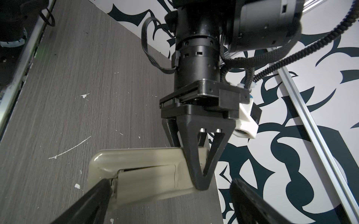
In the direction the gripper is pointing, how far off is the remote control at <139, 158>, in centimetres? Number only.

2.7

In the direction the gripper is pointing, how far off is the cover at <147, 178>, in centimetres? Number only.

1.8

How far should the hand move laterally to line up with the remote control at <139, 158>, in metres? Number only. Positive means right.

-0.028

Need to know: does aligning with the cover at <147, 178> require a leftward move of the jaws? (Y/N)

Y

